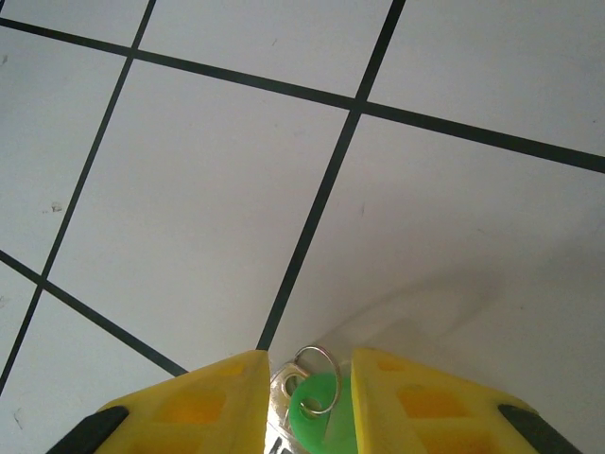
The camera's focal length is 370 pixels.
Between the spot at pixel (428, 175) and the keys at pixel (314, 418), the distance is 75 mm.
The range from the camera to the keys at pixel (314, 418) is 105 mm.
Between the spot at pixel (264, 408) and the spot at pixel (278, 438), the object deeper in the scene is the spot at pixel (278, 438).
